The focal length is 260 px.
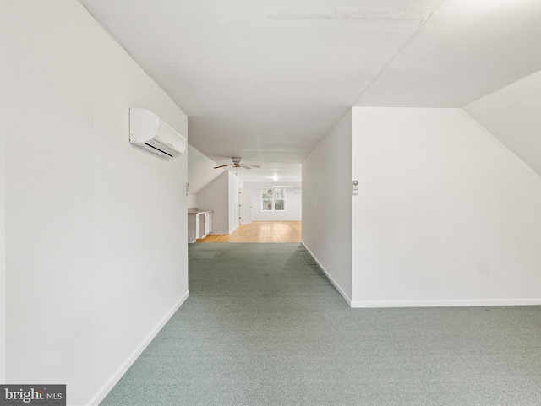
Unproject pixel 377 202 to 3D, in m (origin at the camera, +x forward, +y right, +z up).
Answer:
(2.75, 1.15, 0.01)

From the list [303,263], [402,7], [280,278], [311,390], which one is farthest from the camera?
[303,263]

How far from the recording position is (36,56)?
3.38ft

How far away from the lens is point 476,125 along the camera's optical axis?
9.00 feet

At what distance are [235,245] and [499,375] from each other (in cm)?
536

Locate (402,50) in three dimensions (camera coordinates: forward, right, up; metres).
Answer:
(1.67, 0.86, 1.00)

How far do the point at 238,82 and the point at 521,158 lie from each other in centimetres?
302

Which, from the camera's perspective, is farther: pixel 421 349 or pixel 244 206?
pixel 244 206

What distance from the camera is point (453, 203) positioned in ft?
9.07

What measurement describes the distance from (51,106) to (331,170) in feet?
10.2

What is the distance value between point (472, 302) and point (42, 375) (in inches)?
142

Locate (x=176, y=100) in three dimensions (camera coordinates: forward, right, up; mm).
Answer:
(2518, -929, 1008)

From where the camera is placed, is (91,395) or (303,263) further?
(303,263)

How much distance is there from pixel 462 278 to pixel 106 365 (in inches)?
131

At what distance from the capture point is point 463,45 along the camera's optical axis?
159 cm

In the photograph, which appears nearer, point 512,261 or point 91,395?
point 91,395

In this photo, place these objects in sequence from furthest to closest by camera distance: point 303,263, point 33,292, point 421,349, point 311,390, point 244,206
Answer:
1. point 244,206
2. point 303,263
3. point 421,349
4. point 311,390
5. point 33,292

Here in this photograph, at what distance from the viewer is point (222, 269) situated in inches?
166

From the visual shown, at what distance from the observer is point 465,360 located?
71.6 inches

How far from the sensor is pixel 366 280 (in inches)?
108

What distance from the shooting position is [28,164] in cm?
100

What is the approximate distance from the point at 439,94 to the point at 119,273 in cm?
302

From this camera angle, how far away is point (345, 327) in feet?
7.54
